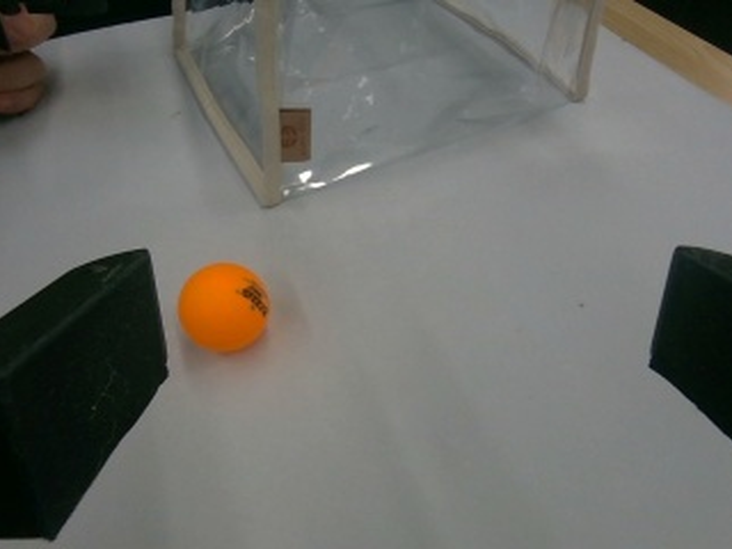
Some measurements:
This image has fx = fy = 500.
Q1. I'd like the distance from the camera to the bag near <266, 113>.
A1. around 25.6 cm

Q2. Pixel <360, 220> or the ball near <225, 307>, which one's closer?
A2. the ball near <225, 307>

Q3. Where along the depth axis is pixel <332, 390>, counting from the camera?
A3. around 22.3 cm

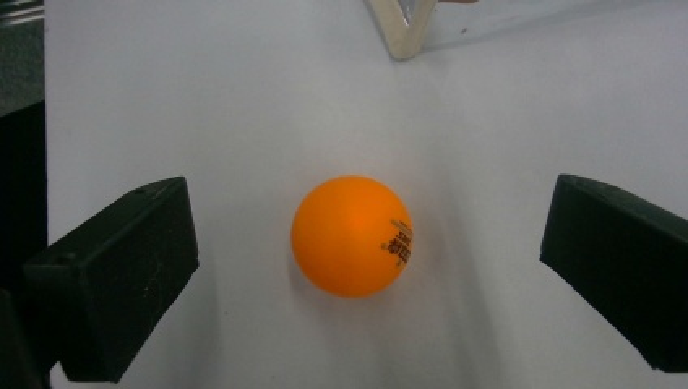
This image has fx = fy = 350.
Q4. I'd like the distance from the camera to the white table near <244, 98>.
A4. around 15.7 cm

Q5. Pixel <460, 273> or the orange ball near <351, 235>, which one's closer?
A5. the orange ball near <351, 235>

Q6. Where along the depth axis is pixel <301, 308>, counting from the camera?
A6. around 13.2 cm

